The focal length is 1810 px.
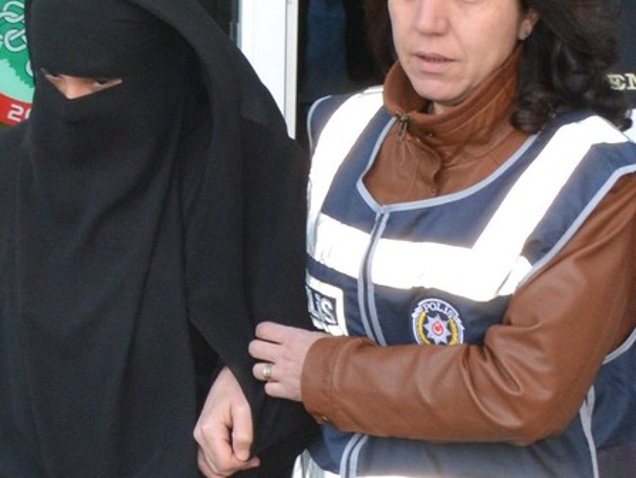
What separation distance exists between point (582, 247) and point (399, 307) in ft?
0.77

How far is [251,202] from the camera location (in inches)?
97.7

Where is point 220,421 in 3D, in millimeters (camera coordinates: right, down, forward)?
(-129, 243, 2395)

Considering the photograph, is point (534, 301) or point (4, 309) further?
point (4, 309)

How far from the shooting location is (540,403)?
2.11m

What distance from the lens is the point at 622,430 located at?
227 centimetres

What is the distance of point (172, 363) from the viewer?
8.09ft

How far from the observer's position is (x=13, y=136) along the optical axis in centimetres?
263

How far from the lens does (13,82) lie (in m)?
3.68

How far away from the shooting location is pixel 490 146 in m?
2.25

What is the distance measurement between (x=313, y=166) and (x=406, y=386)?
1.40ft

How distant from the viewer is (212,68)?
2.35 meters

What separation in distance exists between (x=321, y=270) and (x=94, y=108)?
371mm

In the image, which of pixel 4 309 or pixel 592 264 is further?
pixel 4 309

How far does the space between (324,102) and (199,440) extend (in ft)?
1.68

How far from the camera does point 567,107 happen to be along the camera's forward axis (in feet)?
7.48

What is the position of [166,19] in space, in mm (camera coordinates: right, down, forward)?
(-195, -284, 2334)

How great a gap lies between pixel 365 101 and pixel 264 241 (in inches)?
9.3

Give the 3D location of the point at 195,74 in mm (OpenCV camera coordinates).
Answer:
(-169, -227, 2494)

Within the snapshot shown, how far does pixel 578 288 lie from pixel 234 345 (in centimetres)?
52
